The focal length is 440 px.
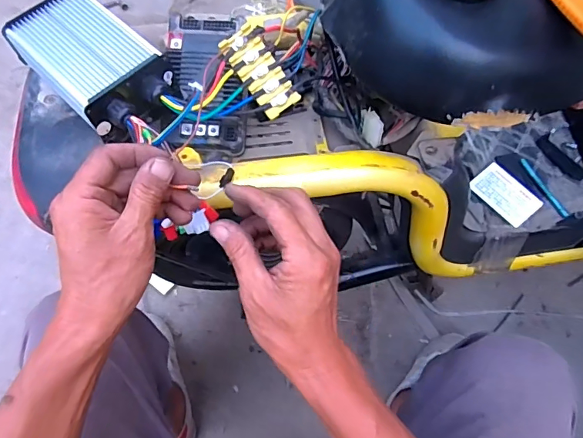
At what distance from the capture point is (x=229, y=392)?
0.88m

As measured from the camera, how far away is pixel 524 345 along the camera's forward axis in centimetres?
42.1

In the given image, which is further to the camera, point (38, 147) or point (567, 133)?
point (567, 133)

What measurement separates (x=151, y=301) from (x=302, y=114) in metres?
0.62

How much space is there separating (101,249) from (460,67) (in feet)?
0.95

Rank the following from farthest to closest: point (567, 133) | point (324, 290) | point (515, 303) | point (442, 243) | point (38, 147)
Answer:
point (515, 303)
point (567, 133)
point (442, 243)
point (38, 147)
point (324, 290)

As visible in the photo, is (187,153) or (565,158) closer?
(187,153)

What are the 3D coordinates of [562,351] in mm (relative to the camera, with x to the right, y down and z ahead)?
(542, 264, 898)

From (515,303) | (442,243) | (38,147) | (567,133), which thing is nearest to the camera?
(38,147)

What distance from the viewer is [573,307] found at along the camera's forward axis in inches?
36.11

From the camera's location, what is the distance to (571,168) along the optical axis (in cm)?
65.4

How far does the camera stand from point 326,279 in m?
0.32

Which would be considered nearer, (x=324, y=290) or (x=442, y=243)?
(x=324, y=290)

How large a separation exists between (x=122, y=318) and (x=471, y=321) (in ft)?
2.60

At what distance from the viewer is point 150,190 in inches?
12.60

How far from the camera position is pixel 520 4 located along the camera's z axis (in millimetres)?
330

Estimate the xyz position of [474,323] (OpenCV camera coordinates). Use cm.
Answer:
(37.6, 21.4, 91.6)

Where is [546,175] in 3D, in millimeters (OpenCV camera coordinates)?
(375, -64, 657)

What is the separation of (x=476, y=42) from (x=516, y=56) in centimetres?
3.1

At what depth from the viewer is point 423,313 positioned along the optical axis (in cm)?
93.1

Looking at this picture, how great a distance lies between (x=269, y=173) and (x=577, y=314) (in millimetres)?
802

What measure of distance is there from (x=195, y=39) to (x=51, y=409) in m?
0.38

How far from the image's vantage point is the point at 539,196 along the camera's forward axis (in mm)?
637
